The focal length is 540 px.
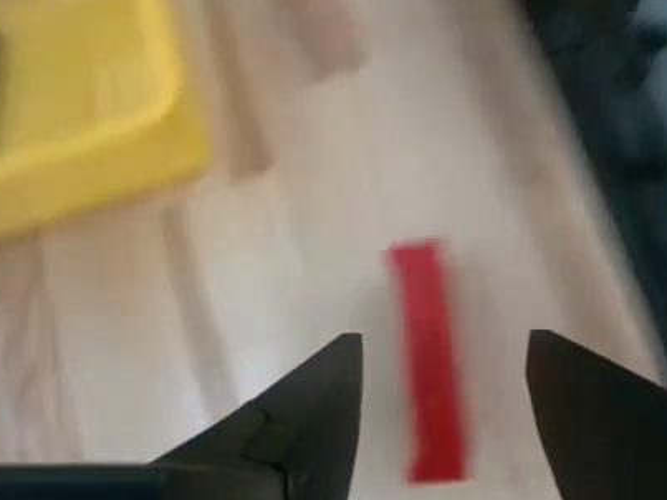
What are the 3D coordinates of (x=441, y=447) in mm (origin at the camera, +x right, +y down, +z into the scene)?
(30, 55, 146)

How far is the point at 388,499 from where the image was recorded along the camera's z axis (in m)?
0.174

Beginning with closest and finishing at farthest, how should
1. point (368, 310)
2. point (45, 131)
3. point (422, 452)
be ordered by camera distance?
point (422, 452), point (368, 310), point (45, 131)

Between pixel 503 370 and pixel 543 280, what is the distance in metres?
0.034

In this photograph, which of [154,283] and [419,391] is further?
[154,283]

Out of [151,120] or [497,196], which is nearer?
[151,120]

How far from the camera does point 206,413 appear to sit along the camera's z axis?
0.191 metres

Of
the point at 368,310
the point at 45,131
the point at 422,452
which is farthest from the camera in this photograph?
the point at 45,131

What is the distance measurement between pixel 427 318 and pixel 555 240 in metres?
0.063

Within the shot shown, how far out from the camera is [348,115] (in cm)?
20.3

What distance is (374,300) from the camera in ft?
0.619

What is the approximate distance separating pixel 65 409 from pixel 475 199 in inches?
6.47

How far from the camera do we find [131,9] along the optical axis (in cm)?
22.8

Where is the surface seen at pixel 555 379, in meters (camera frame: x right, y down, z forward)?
(0.037, 0.022, 0.086)

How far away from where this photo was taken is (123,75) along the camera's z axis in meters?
0.223

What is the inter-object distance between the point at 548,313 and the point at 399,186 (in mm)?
69

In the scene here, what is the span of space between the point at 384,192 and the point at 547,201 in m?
0.059

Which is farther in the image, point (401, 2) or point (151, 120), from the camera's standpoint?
point (401, 2)

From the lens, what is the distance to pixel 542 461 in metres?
0.168

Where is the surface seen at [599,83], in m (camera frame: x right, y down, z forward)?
(0.089, -0.056, 0.169)

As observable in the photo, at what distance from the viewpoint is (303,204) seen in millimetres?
198

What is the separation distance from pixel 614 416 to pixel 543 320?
115 millimetres

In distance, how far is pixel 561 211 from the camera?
0.601ft
